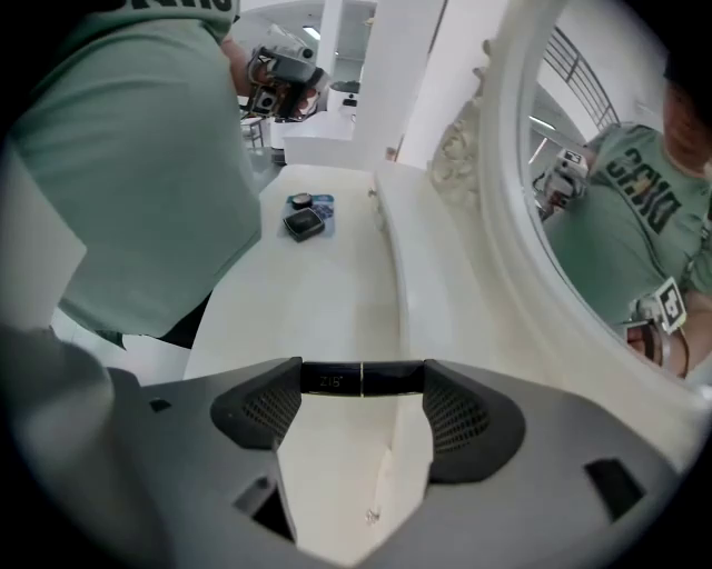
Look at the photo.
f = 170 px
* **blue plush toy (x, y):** not found
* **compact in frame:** yes
